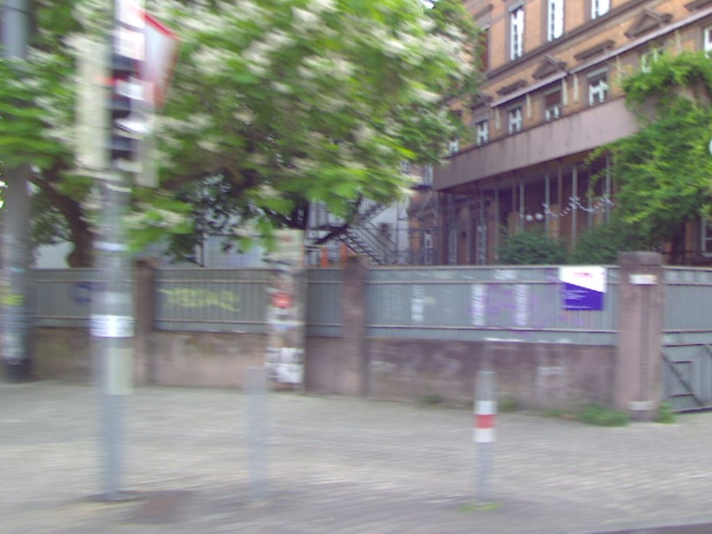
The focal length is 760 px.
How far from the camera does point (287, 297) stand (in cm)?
1051

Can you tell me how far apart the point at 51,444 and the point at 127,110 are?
3.69 meters

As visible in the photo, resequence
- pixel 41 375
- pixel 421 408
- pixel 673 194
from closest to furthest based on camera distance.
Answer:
pixel 421 408, pixel 41 375, pixel 673 194

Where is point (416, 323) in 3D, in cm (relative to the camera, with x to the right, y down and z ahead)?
(82, 72, 1004)

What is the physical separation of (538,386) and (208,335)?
197 inches

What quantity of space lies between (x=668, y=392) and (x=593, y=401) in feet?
3.25

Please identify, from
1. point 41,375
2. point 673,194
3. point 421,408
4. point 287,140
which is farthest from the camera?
point 673,194

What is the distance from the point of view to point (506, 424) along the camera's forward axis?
8295 millimetres

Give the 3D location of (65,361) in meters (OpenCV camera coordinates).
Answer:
(-4.64, 1.47, 12.73)

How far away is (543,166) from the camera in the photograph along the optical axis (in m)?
25.9

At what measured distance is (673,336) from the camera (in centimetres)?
901

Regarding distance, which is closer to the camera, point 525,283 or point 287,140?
point 525,283

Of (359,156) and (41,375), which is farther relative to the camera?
(41,375)

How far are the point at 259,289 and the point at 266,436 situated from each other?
11.9 ft

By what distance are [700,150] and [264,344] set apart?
1194cm

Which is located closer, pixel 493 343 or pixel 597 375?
pixel 597 375

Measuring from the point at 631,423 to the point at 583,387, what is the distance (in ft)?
2.63

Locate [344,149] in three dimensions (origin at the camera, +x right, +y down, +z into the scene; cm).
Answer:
(-14, -164, 1122)

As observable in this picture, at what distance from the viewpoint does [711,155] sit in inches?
668

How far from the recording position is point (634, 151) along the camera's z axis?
19.3 meters

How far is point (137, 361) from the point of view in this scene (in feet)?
39.2

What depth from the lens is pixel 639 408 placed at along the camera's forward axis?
857 centimetres

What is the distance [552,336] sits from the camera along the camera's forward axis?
9230mm
